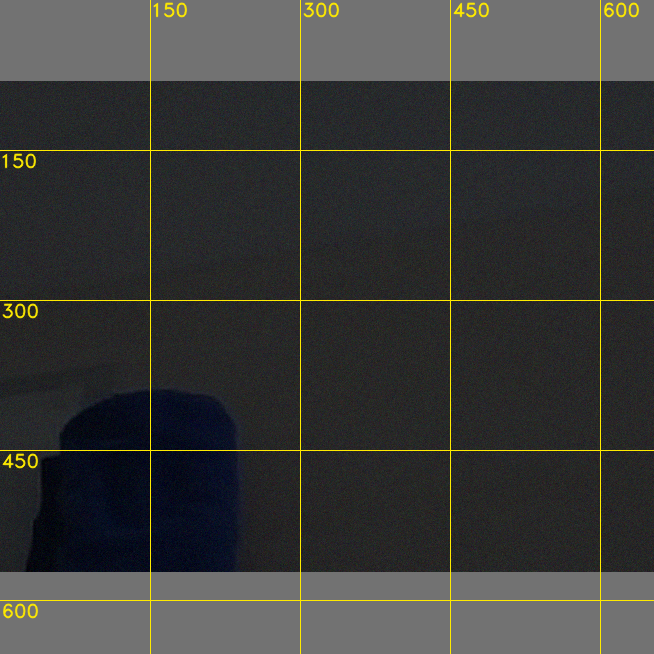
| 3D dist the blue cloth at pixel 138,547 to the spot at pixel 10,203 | 318 mm |
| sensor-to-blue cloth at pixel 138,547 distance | 418 mm |
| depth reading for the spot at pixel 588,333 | 560 mm |
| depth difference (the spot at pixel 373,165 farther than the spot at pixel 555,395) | 144 mm |
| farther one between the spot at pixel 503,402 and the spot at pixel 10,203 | The spot at pixel 10,203 |
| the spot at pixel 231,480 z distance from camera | 469 mm |
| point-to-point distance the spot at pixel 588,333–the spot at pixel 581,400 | 57 mm |
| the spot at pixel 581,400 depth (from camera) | 513 mm |
